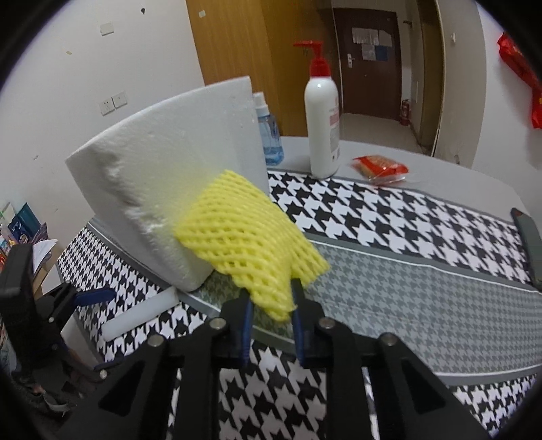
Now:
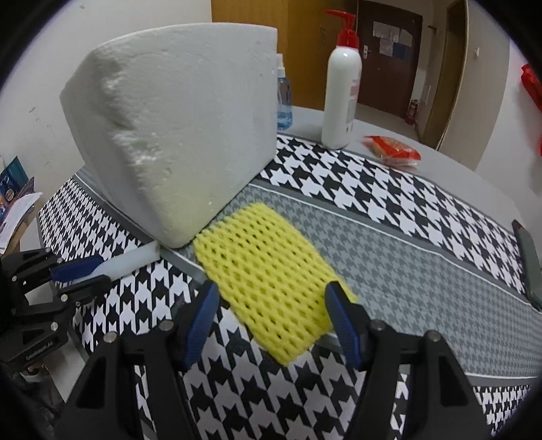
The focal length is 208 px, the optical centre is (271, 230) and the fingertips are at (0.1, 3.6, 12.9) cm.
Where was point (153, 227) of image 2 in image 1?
[169, 276]
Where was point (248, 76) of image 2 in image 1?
[230, 132]
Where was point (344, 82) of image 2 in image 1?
[322, 114]
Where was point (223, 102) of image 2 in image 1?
[211, 163]
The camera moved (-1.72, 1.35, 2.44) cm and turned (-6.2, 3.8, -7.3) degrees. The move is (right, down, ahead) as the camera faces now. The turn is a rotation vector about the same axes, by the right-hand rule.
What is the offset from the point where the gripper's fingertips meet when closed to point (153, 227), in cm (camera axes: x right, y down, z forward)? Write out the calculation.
Match in image 1: (169, 276)
Lens distortion: too large to triangulate
Depth ≈ 14.0 cm
Right of the camera ≈ -8.9 cm
Down from the camera ≈ -0.2 cm
From the fingertips = (right, down, depth) − fingertips = (-8.9, -0.2, 14.0) − (0.1, 3.6, 12.9) = (-9.0, -3.8, 1.1) cm
Is that point where the fingertips would close? no
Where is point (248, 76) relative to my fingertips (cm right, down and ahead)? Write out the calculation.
Match in image 1: (230, 132)
Lens distortion: large, but it has little effect on this depth
Corrected for the turn = (230, 132) rotated by (6.2, -3.8, 7.3) degrees = (228, 95)
Parallax in x = 228 − 248 = -20 px
Pixels from centre = 228 − 271 = -43 px
Depth = (focal length × move right − pixels from centre × move ahead) ÷ parallax = (208 × (-1.72) − (-43) × 2.44) ÷ (-20) = (-357.76 − (-104.92)) ÷ (-20) = -252.84 ÷ (-20) = 12.6 cm
Right of the camera ≈ -1.8 cm
Down from the camera ≈ -11.8 cm
From the fingertips = (right, down, depth) − fingertips = (-1.8, -11.8, 12.6) − (0.1, 3.6, 12.9) = (-1.9, -15.4, -0.3) cm
Is that point where the fingertips would close? no
